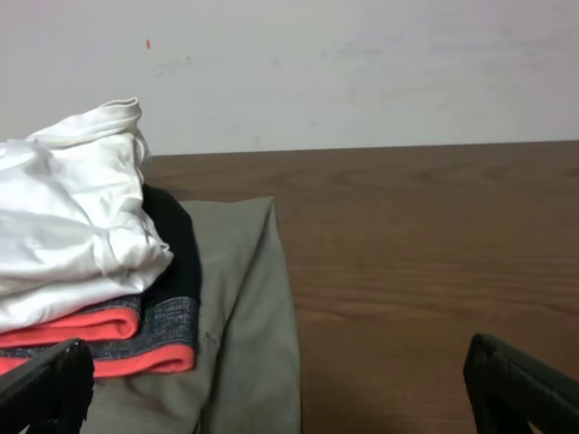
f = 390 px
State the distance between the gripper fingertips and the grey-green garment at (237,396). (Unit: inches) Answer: 7 in.
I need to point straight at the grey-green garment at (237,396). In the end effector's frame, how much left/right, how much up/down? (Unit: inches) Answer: 1 in left, 6 in down.
